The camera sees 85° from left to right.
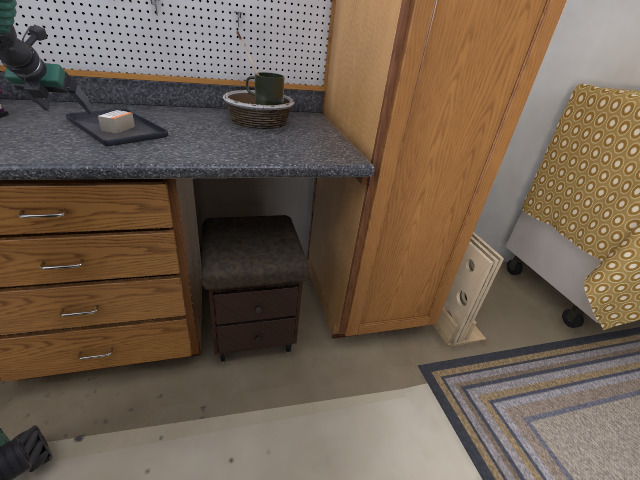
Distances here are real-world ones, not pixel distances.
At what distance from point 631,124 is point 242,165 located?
64.72 inches

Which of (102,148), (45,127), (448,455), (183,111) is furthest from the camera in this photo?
(183,111)

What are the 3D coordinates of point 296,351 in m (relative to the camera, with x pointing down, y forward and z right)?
(0.497, 1.553, -0.105)

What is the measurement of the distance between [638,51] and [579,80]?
319mm

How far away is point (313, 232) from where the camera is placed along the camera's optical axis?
1874mm

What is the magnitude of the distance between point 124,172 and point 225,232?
515mm

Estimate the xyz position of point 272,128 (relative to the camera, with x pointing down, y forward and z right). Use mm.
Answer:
(-415, 1295, -177)

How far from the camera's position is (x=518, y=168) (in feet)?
6.339

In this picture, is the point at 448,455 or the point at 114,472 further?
the point at 448,455

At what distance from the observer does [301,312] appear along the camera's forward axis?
175.7cm

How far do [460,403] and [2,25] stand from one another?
177.2cm

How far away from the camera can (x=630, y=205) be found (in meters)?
1.475

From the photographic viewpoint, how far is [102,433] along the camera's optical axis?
3.901ft

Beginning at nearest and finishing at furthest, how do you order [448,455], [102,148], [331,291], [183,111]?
1. [102,148]
2. [448,455]
3. [183,111]
4. [331,291]

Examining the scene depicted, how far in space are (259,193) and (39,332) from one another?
1010 mm

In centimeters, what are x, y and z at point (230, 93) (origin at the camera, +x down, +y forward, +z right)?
(-56.0, 133.0, -34.2)

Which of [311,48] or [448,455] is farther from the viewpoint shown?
[311,48]

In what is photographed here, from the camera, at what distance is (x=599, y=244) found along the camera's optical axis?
1.612 m

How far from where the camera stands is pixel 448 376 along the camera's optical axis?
1533 millimetres

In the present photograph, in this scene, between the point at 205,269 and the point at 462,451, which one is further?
the point at 462,451

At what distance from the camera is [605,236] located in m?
1.581

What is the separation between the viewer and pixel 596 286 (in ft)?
5.001

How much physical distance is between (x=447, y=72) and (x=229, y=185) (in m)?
1.070
